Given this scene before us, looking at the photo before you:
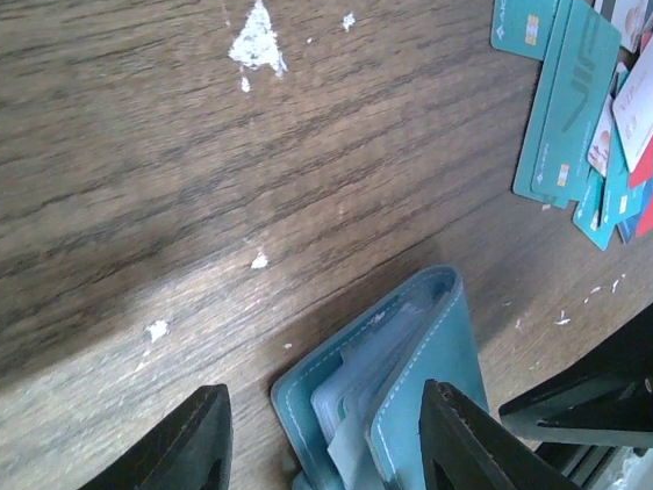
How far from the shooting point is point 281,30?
0.393 feet

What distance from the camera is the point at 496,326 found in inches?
8.58

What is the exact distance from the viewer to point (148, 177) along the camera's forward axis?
0.107 metres

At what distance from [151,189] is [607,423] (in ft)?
0.616

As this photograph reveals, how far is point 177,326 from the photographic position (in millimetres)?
119

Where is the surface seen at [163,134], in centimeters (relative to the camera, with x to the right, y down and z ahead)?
(-3.9, -2.6, 10.7)

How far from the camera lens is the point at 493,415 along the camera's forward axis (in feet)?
0.770

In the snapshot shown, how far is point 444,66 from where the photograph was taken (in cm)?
15.9

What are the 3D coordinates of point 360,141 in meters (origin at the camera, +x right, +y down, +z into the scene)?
(0.011, -0.033, 0.144)

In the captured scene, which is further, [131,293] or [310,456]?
[310,456]

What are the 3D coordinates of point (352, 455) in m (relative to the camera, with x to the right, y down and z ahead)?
(0.008, 0.065, 0.139)

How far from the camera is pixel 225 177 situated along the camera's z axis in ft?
0.390

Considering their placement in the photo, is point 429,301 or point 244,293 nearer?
point 244,293

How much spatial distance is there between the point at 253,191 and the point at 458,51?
0.309 feet

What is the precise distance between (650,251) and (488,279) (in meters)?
0.201

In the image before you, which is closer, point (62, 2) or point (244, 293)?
point (62, 2)

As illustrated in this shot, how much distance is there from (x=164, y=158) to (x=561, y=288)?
0.226m

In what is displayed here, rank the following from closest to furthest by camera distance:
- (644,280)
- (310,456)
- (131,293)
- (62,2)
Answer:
(62,2)
(131,293)
(310,456)
(644,280)

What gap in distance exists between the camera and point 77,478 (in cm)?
11.2

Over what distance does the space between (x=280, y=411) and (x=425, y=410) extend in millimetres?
63

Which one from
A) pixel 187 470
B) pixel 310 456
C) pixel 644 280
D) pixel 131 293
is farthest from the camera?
pixel 644 280

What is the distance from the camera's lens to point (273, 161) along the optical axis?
12.7 centimetres

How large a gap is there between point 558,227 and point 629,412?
9.4 centimetres
